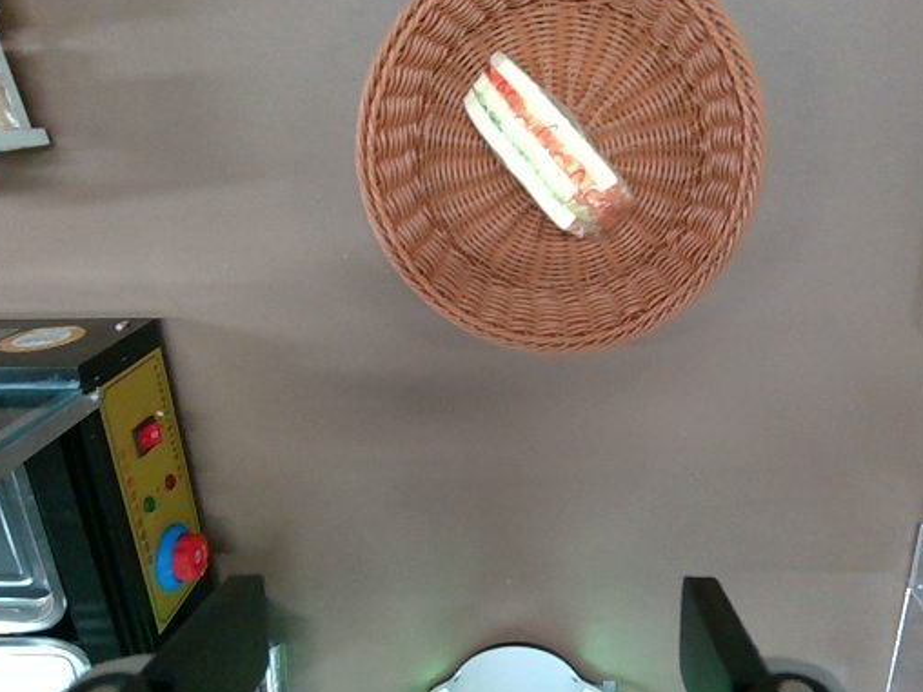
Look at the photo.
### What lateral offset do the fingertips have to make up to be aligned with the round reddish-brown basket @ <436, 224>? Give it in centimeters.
left: 6.2

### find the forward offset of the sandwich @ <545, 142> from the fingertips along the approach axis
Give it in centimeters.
32.9

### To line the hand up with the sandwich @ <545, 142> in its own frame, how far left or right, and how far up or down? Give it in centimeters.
right: 2.3, then up: 14.5

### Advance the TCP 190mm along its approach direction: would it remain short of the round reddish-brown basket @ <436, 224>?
yep

